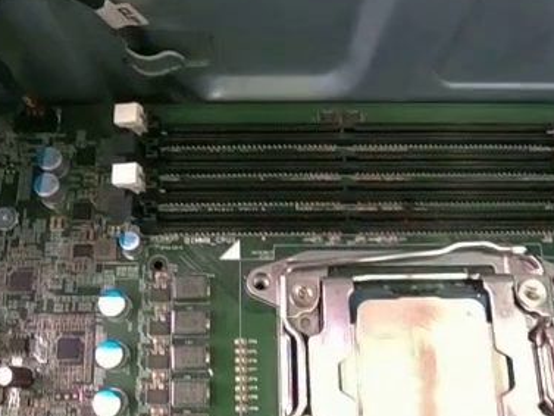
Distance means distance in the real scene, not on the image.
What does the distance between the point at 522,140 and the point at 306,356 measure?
0.333ft

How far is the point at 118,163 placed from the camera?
17.1 cm

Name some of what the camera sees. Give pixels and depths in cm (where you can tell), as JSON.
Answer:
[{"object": "cpu cover", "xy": [531, 372], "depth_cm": 17.1}, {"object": "thin wire locking lever", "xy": [459, 249]}]

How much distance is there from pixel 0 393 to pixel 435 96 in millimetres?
168

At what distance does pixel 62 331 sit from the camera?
17.1 cm

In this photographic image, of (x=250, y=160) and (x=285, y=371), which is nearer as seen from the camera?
(x=285, y=371)

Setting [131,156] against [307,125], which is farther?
[307,125]

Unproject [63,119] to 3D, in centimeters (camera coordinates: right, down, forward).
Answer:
(-7.2, -3.0, 19.4)

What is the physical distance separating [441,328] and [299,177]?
64 mm

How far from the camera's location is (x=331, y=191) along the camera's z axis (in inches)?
7.42

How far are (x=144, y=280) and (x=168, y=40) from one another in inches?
2.85

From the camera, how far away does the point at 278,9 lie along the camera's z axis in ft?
0.54

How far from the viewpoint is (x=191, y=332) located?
168 millimetres

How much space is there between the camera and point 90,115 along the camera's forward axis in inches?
7.67

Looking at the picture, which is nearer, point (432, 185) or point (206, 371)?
point (206, 371)

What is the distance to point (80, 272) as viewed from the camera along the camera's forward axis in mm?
177

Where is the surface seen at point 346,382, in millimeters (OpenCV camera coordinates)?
(20, 50, 167)

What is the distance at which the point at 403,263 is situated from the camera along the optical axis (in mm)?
184
